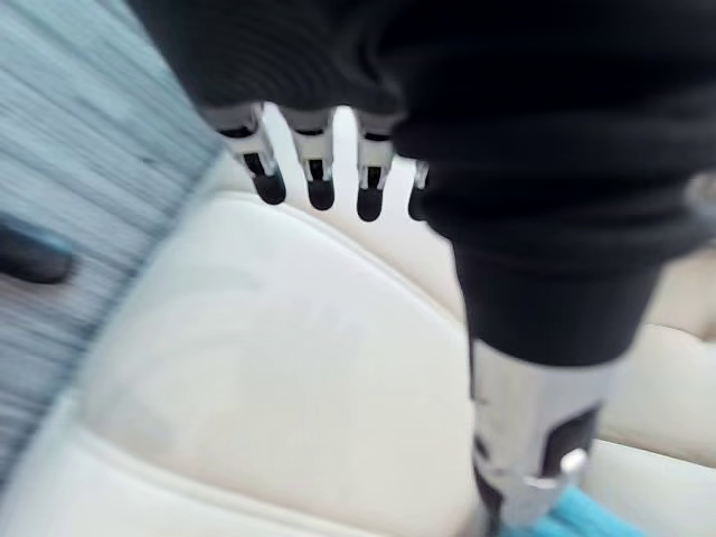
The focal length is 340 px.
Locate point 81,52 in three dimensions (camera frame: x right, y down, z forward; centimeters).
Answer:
(-41.3, -32.6, 47.9)

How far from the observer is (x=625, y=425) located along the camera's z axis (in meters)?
0.515

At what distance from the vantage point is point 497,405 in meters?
0.069

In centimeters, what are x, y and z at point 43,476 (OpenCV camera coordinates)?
(-17.4, 10.6, 17.8)

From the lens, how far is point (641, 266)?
0.048 metres

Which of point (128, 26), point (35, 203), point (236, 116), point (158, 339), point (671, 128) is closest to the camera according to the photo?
point (671, 128)

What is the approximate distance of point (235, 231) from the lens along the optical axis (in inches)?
9.23

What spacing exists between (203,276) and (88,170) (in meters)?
0.404

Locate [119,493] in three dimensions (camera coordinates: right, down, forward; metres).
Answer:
(-0.123, 0.106, 0.165)

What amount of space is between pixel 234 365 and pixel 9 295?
0.411 meters

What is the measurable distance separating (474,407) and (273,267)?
172 millimetres

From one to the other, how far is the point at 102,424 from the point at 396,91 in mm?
225

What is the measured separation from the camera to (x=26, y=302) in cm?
41.0

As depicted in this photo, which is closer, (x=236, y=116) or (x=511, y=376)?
(x=511, y=376)

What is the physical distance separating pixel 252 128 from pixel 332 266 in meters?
0.132

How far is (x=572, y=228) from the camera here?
47mm

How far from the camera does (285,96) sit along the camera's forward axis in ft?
0.221

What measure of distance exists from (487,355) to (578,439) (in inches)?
1.25

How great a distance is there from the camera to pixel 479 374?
0.228 ft

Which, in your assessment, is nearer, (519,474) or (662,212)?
(662,212)

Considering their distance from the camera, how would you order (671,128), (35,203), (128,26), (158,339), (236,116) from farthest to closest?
(128,26), (35,203), (158,339), (236,116), (671,128)

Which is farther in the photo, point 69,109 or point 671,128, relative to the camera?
point 69,109

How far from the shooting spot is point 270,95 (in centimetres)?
6.9
